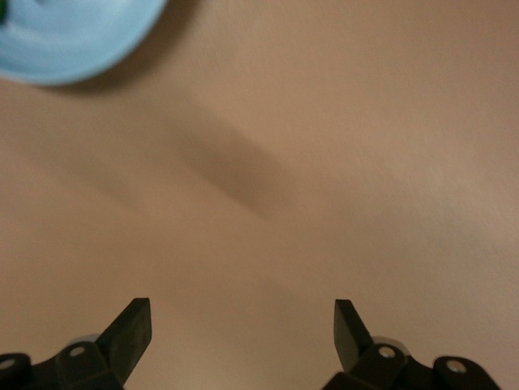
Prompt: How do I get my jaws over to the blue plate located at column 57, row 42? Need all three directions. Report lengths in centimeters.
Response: 12.7 centimetres left, 16.2 centimetres up, 5.9 centimetres forward

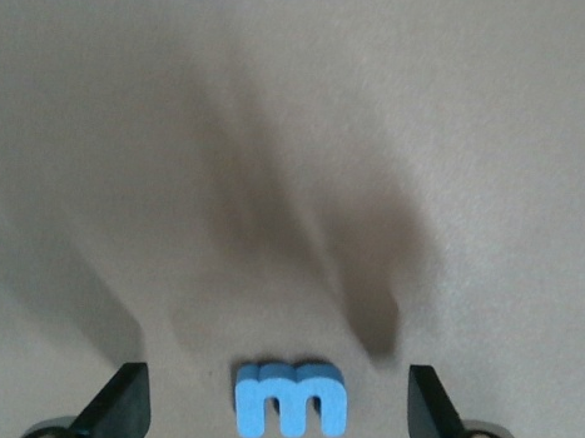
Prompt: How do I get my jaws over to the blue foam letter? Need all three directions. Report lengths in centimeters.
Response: 0.5 centimetres right, 1.0 centimetres up, 1.2 centimetres back

